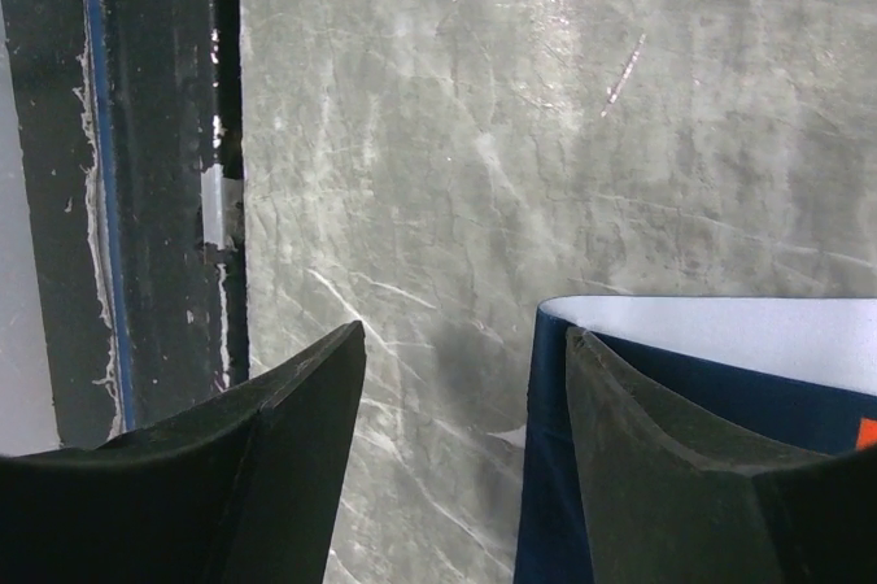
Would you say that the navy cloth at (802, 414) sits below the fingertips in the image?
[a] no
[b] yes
b
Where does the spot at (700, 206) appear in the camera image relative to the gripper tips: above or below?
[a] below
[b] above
b
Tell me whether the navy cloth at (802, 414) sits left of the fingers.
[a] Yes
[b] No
b
